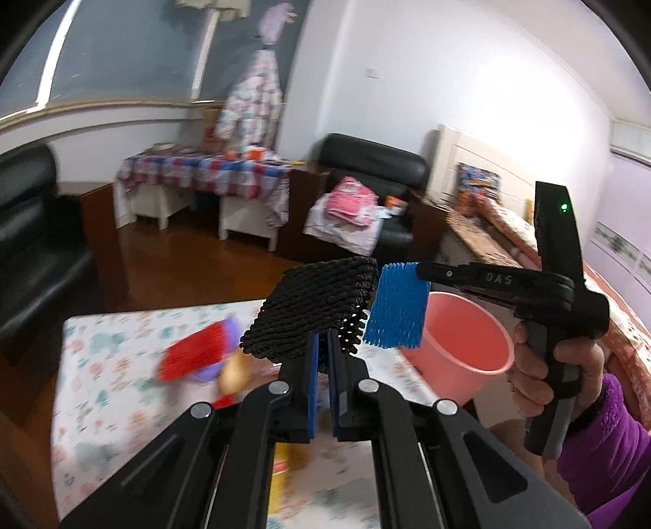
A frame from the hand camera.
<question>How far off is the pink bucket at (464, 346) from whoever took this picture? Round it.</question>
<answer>50 cm</answer>
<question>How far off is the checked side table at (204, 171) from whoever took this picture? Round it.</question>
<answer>130 cm</answer>
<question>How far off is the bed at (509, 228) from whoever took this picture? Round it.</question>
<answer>106 cm</answer>
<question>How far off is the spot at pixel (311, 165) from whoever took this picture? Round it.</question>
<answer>159 cm</answer>
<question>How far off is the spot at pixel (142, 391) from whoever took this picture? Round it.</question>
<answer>22 cm</answer>
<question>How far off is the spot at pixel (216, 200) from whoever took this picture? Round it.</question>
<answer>189 cm</answer>
